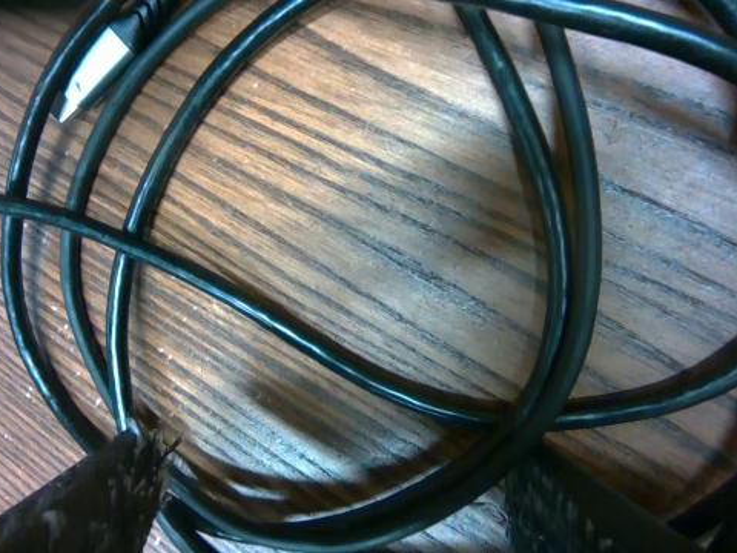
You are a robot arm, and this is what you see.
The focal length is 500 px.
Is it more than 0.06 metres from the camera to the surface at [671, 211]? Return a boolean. true
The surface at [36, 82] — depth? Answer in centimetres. 12.4 centimetres
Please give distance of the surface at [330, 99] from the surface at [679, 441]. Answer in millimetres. 92 millimetres
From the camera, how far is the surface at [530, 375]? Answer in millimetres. 95 millimetres
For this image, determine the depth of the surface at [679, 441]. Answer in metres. 0.091 metres
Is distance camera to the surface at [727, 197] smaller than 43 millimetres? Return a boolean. false
